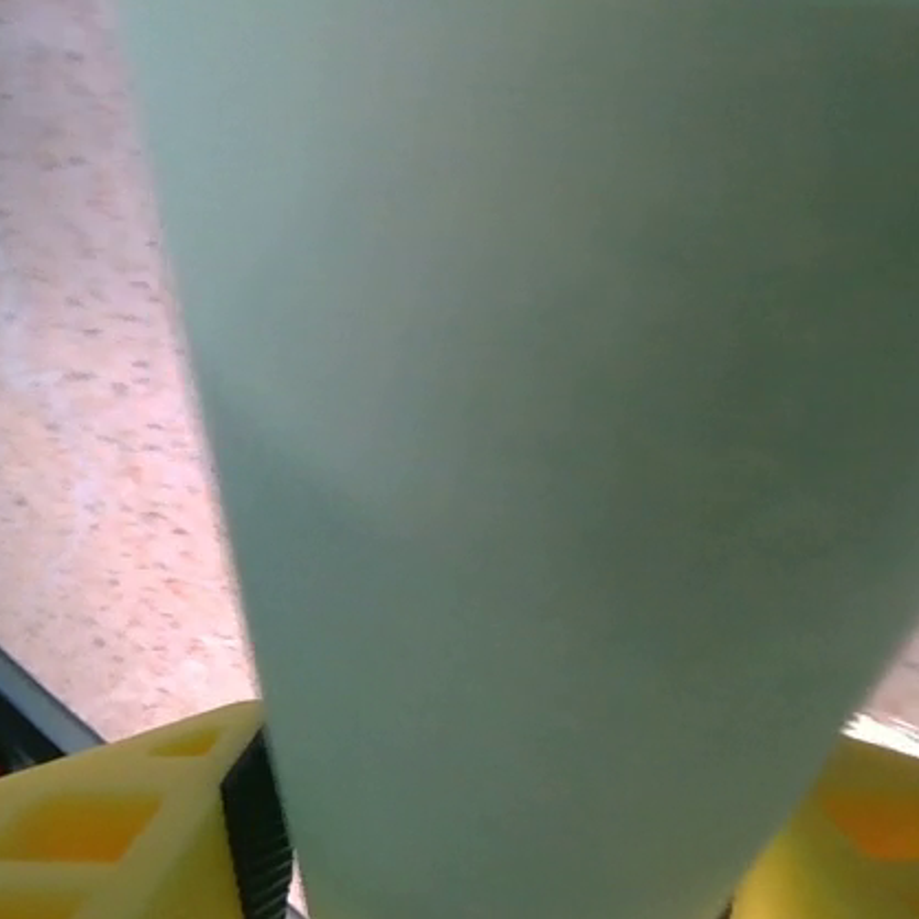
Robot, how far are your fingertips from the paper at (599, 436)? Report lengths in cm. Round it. Close to 5 cm.
